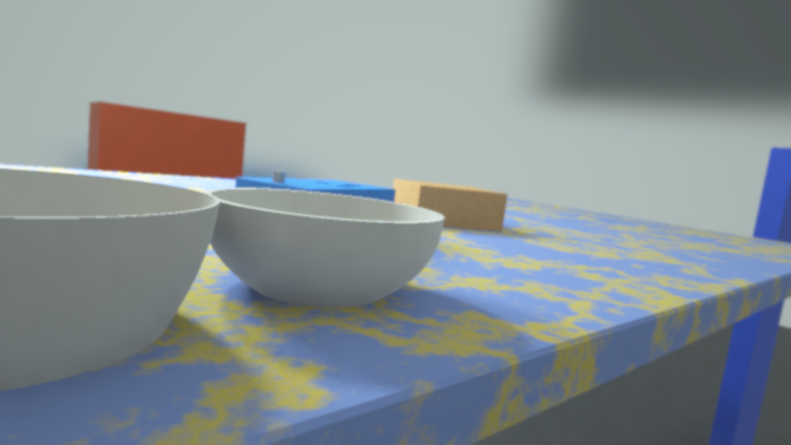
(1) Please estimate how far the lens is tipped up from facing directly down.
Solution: 83 degrees.
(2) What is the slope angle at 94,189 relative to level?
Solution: 82 degrees.
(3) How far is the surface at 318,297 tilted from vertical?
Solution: 50 degrees.
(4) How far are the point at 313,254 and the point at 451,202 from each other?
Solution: 0.375 m.
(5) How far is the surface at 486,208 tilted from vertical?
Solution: 0 degrees.
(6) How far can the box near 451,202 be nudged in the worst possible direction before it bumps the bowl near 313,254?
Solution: 0.241 m.
